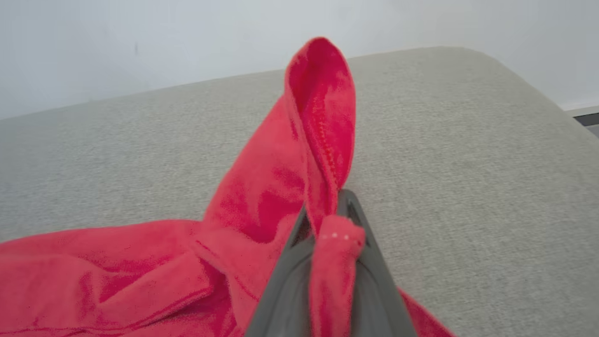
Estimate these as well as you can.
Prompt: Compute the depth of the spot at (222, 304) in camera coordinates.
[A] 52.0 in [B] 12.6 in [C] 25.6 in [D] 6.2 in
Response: [D]

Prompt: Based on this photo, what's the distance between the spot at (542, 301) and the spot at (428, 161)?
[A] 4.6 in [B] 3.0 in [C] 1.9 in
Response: [A]

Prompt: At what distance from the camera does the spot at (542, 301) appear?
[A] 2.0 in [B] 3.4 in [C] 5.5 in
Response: [C]

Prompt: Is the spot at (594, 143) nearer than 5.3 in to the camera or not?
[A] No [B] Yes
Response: [A]

